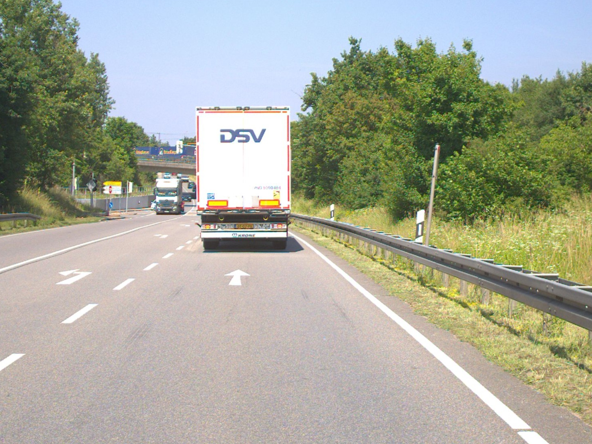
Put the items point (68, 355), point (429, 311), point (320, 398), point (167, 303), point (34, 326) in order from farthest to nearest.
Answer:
point (167, 303) > point (429, 311) > point (34, 326) > point (68, 355) > point (320, 398)

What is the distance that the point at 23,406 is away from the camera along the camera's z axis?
1009cm

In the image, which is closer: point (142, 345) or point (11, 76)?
point (142, 345)

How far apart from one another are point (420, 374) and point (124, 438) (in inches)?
151

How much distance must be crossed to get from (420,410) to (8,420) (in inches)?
111

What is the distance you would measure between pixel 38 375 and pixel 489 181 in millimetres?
29583

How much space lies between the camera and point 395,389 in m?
10.9

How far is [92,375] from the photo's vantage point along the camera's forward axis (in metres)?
11.6

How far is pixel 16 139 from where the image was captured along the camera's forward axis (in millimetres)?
75347

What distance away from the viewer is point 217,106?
37193mm

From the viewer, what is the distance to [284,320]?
16.9 meters

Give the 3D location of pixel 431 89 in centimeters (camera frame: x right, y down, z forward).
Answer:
(515, -503, 5342)

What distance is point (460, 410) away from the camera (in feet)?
32.2

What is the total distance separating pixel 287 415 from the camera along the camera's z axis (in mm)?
9625

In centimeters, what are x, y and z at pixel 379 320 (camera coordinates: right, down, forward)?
(100, 118, 1693)

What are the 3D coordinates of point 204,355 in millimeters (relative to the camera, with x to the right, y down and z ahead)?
(-844, 1224, 12868)

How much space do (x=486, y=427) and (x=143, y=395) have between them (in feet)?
9.05

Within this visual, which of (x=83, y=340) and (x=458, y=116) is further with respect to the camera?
(x=458, y=116)

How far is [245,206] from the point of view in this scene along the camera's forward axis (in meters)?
37.3

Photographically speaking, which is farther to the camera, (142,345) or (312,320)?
(312,320)

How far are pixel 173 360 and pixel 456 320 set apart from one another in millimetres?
4497

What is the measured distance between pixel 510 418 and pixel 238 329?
6.53m

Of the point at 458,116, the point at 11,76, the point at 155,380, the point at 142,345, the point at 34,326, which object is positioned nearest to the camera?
the point at 155,380
